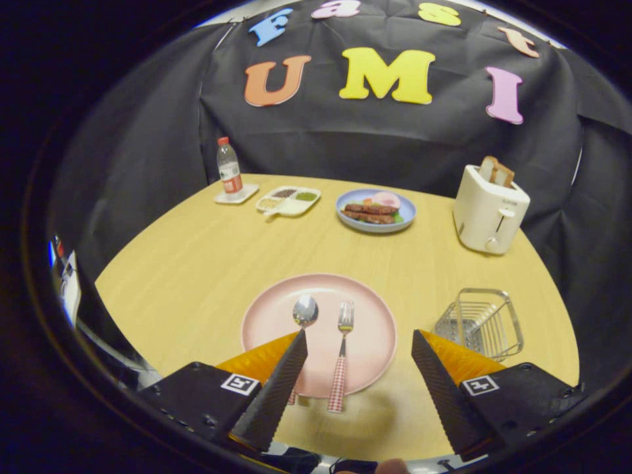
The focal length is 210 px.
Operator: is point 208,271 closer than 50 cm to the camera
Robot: yes
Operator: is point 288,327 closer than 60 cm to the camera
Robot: yes
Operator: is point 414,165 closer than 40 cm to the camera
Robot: no
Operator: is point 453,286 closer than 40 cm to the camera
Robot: yes
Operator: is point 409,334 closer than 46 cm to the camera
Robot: yes
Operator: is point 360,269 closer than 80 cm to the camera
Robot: yes
